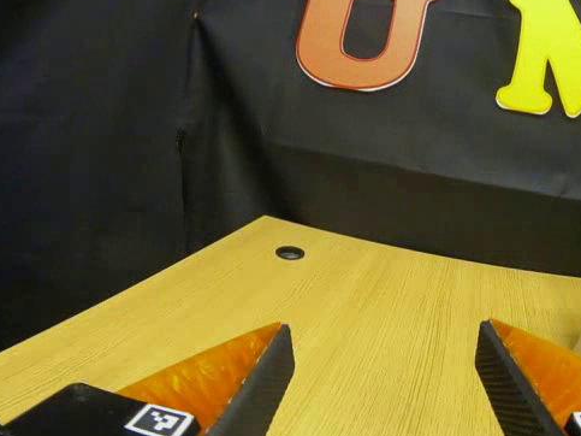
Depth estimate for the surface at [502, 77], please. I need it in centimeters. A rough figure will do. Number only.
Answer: 58
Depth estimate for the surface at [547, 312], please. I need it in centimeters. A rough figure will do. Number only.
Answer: 49
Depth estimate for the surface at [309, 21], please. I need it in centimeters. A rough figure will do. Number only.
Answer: 68
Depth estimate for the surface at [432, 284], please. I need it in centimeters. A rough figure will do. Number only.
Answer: 60
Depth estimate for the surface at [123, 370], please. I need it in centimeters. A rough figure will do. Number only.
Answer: 37
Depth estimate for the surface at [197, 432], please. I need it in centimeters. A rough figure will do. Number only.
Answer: 8
